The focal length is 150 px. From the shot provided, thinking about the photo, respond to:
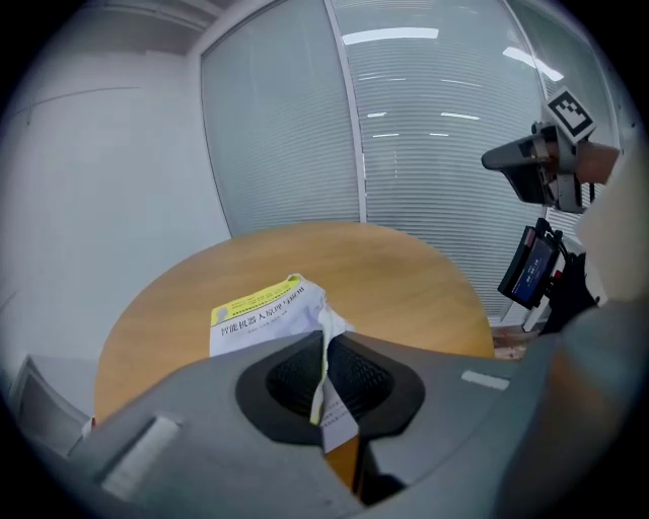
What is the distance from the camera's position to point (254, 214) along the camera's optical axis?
3.348ft

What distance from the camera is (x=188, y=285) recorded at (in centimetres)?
36.2

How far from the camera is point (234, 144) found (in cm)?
81.4

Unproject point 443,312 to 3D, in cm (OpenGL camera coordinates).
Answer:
(18.6, -8.8, -19.7)

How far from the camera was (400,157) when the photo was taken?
0.587m

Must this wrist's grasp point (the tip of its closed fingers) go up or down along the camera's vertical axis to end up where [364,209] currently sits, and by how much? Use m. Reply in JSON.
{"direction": "up", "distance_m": 0.295}

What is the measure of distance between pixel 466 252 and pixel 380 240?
610 millimetres

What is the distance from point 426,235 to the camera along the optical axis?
69.8 centimetres

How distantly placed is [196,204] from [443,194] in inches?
64.88

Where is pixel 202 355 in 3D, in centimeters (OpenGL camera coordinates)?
(-18.6, -15.0, -17.1)

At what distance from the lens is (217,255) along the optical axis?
1.773ft

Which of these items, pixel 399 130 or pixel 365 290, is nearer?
pixel 365 290

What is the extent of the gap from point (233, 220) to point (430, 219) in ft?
4.409

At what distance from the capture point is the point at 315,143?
68.4cm

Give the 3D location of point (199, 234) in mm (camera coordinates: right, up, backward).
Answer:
(-1044, 186, -1058)

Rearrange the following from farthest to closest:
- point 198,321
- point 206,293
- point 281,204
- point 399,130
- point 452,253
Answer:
1. point 281,204
2. point 452,253
3. point 399,130
4. point 206,293
5. point 198,321

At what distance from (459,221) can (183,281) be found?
3.848 ft

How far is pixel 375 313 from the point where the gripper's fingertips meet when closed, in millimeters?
138

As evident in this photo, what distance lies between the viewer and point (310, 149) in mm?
705

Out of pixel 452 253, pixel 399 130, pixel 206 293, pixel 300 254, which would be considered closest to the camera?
pixel 206 293

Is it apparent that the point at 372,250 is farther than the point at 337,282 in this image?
Yes

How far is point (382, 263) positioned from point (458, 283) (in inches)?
6.69

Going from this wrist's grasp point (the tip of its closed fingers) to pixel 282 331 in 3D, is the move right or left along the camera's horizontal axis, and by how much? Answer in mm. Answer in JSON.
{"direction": "left", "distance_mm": 64}

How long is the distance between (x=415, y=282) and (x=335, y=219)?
0.634m

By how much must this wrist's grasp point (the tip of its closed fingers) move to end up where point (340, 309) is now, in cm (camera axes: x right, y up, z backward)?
(1.7, -3.3, -13.2)

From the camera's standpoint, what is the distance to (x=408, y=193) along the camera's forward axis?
0.646 m

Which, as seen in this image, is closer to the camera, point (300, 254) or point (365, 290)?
point (365, 290)
